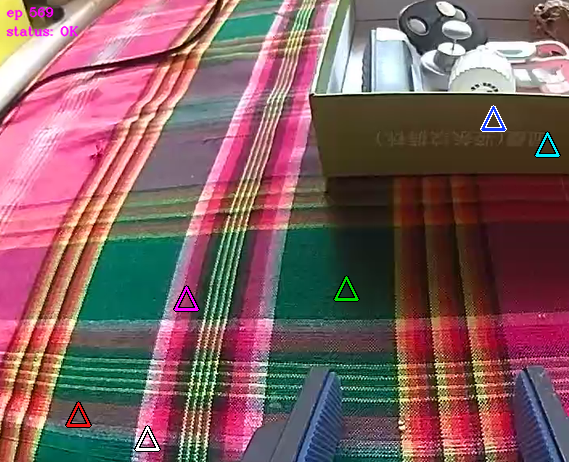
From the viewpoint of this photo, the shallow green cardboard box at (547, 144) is 15.0 cm away.
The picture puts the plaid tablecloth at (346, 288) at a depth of 15.0 cm.
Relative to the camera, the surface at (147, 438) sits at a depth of 13.0 cm.
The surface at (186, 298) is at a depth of 16.1 cm.
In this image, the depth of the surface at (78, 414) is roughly 14.0 cm.
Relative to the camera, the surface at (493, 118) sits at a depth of 14.8 cm.
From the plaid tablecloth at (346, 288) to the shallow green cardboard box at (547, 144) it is 8.5 cm.
